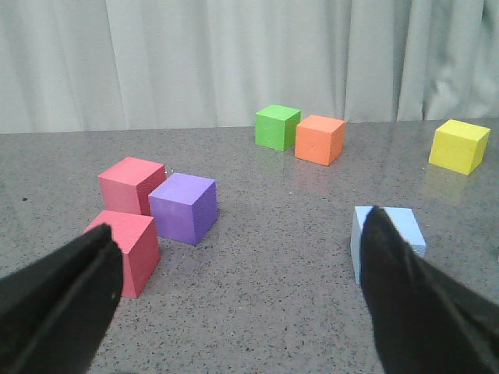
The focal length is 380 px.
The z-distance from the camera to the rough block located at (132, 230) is 0.395 meters.
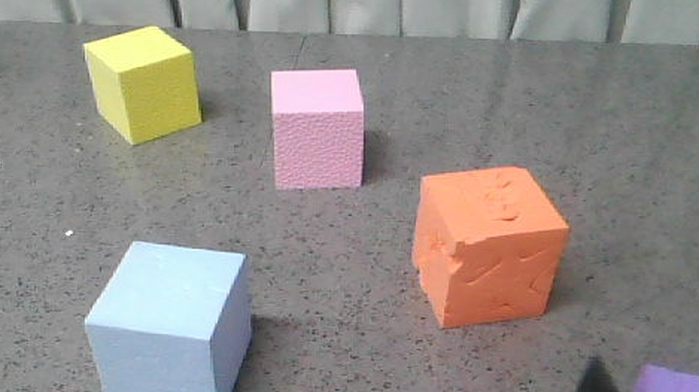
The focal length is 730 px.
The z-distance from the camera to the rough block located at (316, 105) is 0.482 meters.
